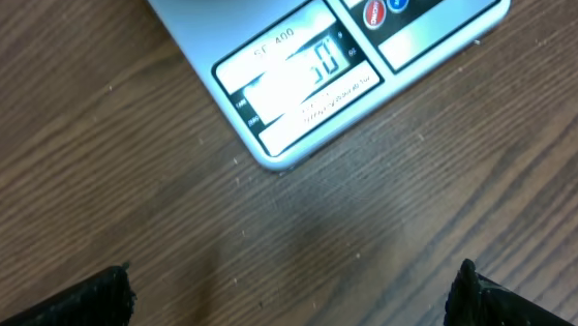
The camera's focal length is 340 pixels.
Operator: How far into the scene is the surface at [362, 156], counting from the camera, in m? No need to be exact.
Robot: around 0.17m
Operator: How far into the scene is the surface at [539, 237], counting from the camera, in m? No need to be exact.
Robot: around 0.16m
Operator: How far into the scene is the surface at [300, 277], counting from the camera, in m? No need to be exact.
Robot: around 0.17m
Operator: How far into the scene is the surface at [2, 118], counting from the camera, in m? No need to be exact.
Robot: around 0.20m
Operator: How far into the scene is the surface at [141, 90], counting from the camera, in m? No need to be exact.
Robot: around 0.19m
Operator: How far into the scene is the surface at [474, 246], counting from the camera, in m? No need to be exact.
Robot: around 0.16m
